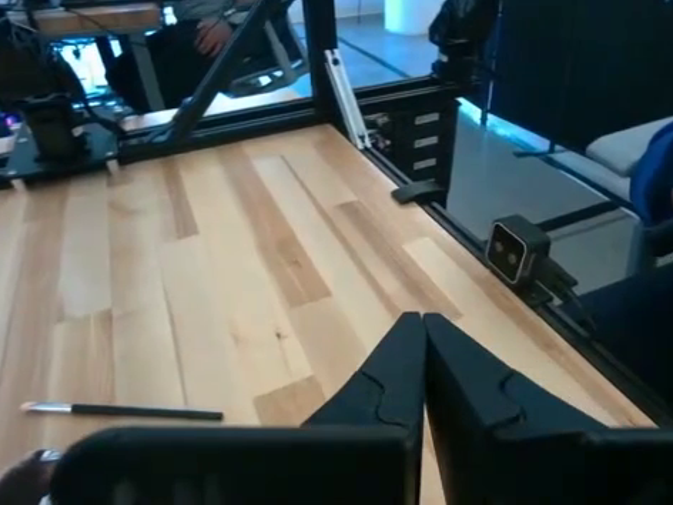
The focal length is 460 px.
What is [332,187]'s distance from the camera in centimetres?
56.2

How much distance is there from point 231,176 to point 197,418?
354 mm

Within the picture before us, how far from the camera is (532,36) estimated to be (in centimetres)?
226.3

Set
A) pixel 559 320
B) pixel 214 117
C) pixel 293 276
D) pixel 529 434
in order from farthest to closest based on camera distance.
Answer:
pixel 214 117, pixel 293 276, pixel 559 320, pixel 529 434

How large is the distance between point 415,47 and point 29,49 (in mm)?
3795

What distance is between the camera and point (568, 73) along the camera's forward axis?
216.0cm

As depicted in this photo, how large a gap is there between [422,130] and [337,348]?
522 millimetres

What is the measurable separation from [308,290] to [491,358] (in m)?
0.34

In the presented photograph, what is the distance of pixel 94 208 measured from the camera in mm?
560

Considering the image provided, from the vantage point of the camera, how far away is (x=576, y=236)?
5.987 ft

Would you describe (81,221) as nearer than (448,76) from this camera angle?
Yes

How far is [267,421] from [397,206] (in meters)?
0.29

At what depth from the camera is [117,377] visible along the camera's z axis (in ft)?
1.17

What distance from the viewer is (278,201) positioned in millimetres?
543

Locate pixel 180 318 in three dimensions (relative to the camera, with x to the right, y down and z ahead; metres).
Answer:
(-0.130, 0.056, 0.402)

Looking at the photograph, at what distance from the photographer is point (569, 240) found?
5.913 ft

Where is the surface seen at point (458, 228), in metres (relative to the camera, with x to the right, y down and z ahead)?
(0.128, -0.025, 0.472)

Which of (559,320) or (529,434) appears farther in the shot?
(559,320)

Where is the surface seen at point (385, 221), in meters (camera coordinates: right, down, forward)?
(0.054, -0.033, 0.494)

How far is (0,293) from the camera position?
44.9cm

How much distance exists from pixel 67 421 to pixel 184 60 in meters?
1.76

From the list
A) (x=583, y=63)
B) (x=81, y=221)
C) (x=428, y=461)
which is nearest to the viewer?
(x=428, y=461)

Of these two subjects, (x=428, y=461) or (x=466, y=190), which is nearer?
(x=428, y=461)
